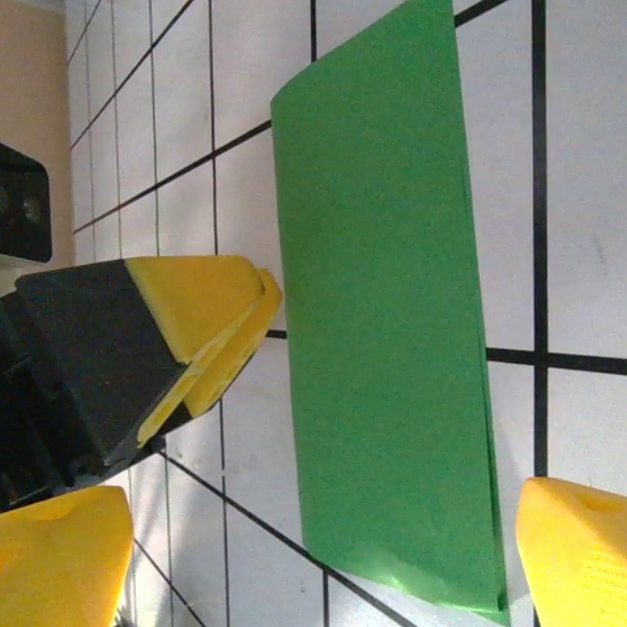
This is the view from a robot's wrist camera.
On which side, left or right, of the fingers is the long rectangle?
right
How far is the long rectangle beyond where the jaws currently end, along the gripper axis? Report lengths in cm. Leave out the unit.
9.5
